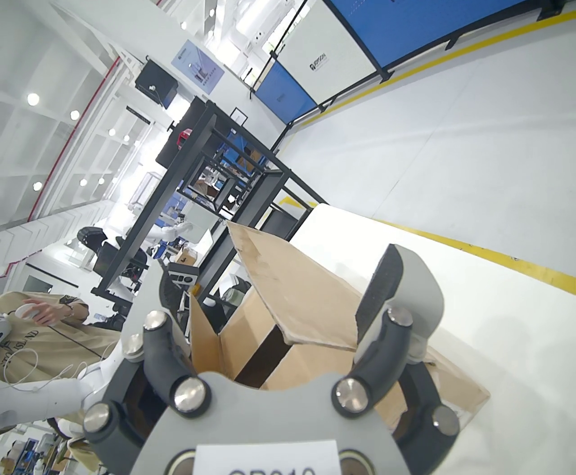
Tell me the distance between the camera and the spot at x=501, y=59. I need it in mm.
Close to 1185 millimeters.
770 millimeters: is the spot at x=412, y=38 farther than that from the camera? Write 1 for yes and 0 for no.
1
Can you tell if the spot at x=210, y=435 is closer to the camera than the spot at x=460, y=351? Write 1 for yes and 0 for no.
1
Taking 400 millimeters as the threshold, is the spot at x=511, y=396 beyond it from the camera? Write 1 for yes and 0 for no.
0
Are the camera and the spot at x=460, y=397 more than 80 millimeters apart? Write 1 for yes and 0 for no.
1
